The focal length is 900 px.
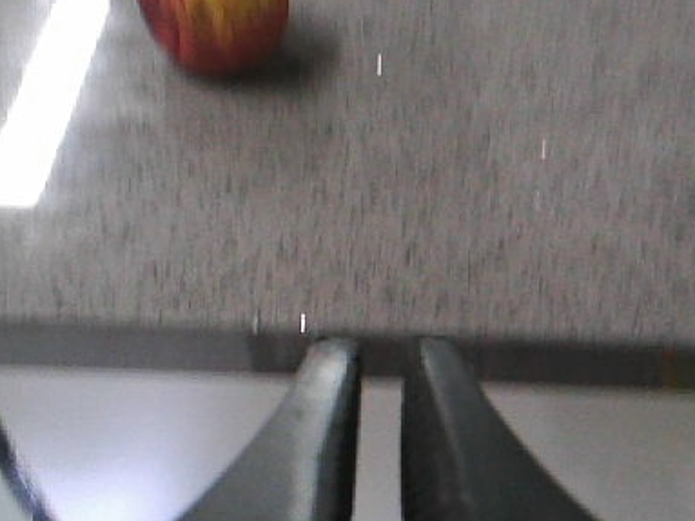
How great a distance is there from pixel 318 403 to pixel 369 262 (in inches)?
10.18

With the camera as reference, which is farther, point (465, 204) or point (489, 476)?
point (465, 204)

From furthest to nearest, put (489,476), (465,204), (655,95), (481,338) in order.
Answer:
(655,95), (465,204), (481,338), (489,476)

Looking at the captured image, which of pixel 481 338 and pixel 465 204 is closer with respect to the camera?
pixel 481 338

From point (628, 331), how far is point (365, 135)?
0.471 ft

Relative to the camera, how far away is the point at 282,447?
0.093 meters

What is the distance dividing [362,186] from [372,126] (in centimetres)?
4.4

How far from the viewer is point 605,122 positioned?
0.435 meters

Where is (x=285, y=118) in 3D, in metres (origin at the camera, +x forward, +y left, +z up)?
(0.414, 0.029, 0.066)

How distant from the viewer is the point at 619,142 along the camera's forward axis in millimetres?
426

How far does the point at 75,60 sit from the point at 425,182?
18.7 cm

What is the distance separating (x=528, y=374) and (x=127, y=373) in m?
0.161

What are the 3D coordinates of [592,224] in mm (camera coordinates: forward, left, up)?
(392, -107, 16)

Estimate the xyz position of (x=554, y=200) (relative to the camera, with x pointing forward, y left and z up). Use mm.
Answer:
(399, -92, 27)

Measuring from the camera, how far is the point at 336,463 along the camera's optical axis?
9.1cm

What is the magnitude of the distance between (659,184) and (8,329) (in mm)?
285

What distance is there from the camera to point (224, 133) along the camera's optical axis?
1.337 feet

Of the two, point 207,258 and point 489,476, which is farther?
point 207,258

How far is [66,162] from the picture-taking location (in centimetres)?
39.8

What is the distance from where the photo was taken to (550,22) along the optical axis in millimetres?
491

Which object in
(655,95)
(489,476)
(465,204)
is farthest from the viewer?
(655,95)

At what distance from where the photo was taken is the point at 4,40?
454mm

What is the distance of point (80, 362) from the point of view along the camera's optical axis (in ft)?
1.209
